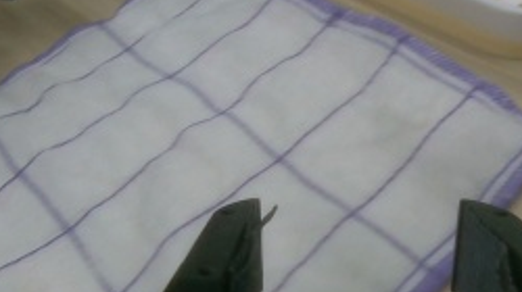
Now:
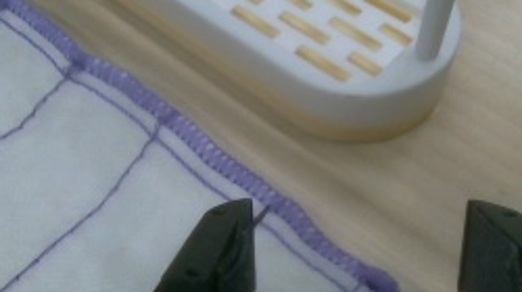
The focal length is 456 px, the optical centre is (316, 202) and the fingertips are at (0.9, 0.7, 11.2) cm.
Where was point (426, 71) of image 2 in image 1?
out of view
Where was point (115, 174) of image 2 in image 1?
[370, 73]
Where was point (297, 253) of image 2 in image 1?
[497, 112]
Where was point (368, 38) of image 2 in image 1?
out of view
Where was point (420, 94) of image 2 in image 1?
out of view
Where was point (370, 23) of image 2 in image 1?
out of view
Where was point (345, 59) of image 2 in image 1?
[517, 5]
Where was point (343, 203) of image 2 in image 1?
out of view
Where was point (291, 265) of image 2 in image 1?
[495, 117]
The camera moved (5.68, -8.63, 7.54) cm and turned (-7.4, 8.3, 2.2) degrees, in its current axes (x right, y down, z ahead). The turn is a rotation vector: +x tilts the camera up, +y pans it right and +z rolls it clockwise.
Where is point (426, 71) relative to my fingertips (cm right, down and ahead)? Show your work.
Same point in image 1: out of view, so can't triangulate
Depth by eye: about 13.4 cm
Right of the camera = (x - centre x) * depth / focal length = (426 - 316) * 13.4 / 456 = 3.2 cm
Down from the camera = (y - centre y) * depth / focal length = (71 - 202) * 13.4 / 456 = -3.8 cm
Offset = (right, down, depth) - fingertips = (3.2, -3.8, 13.4) - (0.9, 0.7, 11.2) = (2.3, -4.5, 2.2) cm
Between the fingers? no
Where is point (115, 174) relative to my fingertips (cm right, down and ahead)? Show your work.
Same point in image 1: (370, 73)
Lens distortion: small
Corrected for the turn = (370, 73) rotated by (7.4, -8.3, -2.2) degrees = (298, 7)
Parallax in x = 298 - 115 = 183 px
Pixels from centre = 298 - 316 = -18 px
Depth = (focal length * move right - pixels from centre * move ahead) / parallax = (456 * 5.68 - (-18) * 7.54) / 183 = (2590.08 - (-135.72)) / 183 = 2725.8 / 183 = 14.9 cm
Right of the camera = (x - centre x) * depth / focal length = (115 - 316) * 14.9 / 456 = -6.6 cm
Down from the camera = (y - centre y) * depth / focal length = (174 - 202) * 14.9 / 456 = -0.9 cm
Offset = (right, down, depth) - fingertips = (-6.6, -0.9, 14.9) - (0.9, 0.7, 11.2) = (-7.5, -1.6, 3.7) cm
Between the fingers? no
